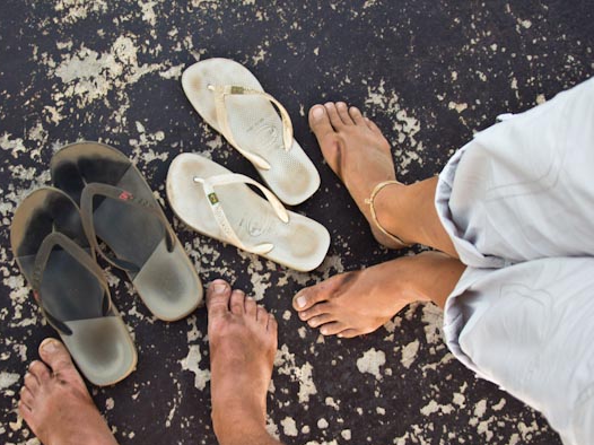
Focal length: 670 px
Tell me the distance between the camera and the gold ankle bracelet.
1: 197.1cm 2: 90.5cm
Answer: 2
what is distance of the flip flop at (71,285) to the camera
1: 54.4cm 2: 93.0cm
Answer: 2
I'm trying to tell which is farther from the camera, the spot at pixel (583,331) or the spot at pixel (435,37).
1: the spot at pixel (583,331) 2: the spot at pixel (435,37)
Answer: 2
